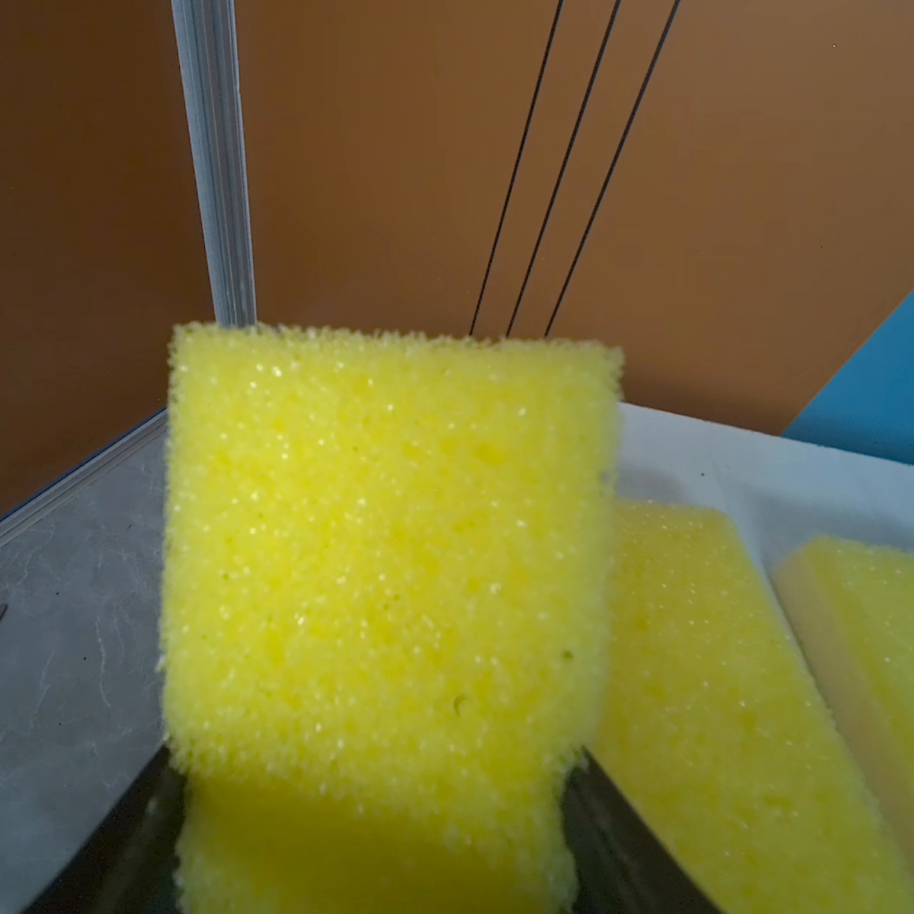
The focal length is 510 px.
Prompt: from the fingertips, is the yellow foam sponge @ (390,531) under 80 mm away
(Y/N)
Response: Y.

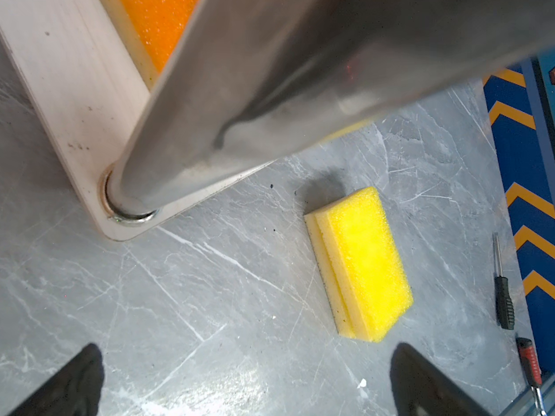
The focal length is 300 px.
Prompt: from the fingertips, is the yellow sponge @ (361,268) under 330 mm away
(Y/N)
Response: Y.

